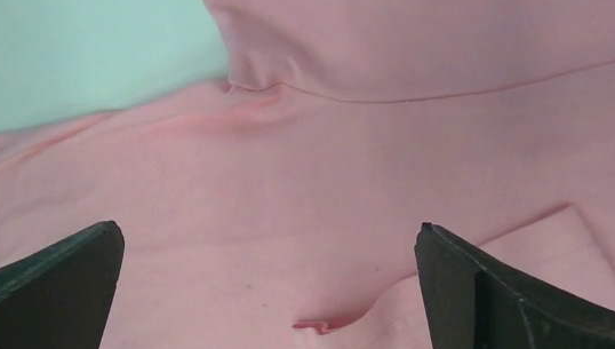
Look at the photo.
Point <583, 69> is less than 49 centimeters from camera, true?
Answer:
Yes
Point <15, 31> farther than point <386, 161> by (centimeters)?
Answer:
Roughly 9.9 centimeters
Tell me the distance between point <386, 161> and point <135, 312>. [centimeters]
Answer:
Roughly 19.7 centimeters
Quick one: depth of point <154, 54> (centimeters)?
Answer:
Roughly 29.3 centimeters
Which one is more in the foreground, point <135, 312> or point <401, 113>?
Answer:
Point <401, 113>
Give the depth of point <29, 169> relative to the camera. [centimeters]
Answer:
Roughly 34.9 centimeters
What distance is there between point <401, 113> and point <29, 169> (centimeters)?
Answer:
Roughly 27.5 centimeters
